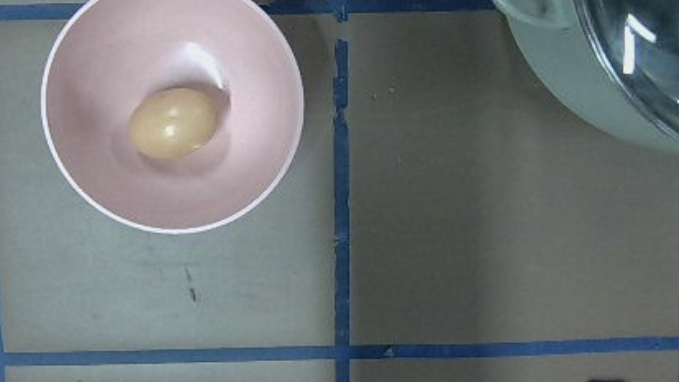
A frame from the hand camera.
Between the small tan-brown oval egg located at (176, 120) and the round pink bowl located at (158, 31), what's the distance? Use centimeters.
6cm
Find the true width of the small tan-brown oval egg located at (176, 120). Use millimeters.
54mm
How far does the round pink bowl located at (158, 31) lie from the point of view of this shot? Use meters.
0.48m
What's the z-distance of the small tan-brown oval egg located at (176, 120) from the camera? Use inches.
18in
